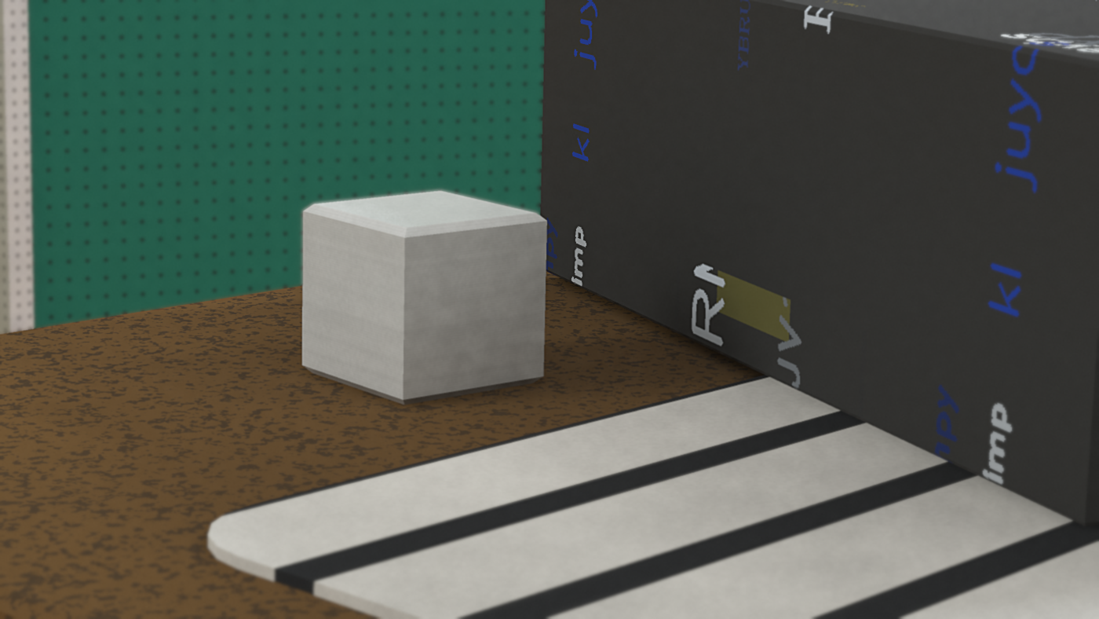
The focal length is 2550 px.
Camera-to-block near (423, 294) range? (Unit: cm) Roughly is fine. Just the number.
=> 40
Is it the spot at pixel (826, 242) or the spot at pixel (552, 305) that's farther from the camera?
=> spot at pixel (552, 305)
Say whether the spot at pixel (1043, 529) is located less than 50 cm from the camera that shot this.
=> yes
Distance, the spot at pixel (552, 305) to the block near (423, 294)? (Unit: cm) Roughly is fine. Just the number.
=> 8
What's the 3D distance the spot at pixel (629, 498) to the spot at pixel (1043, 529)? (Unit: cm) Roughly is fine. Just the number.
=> 6
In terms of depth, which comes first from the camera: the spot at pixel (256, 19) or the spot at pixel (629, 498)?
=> spot at pixel (629, 498)
